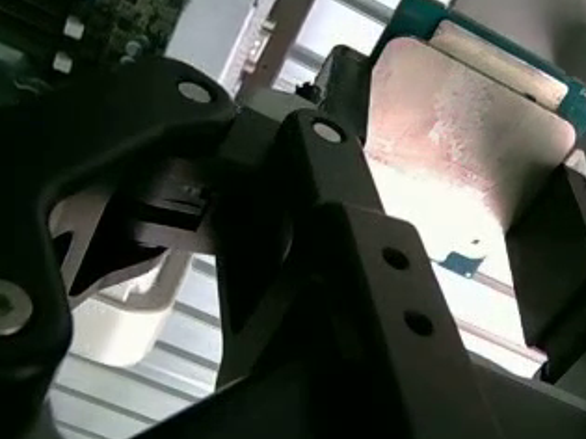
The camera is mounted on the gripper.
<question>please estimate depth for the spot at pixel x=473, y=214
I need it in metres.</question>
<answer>It's 0.15 metres away.</answer>
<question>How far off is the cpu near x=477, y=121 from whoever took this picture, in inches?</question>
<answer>The depth is 6 inches.</answer>
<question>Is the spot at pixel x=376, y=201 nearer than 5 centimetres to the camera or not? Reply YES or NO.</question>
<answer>NO</answer>
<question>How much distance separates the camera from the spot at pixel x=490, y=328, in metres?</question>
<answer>Depth: 0.47 metres.</answer>
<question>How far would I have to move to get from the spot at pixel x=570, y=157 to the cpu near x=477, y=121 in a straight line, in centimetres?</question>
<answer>I'd say 2 centimetres.</answer>
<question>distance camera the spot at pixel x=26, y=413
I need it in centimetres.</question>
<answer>Its depth is about 7 centimetres.</answer>
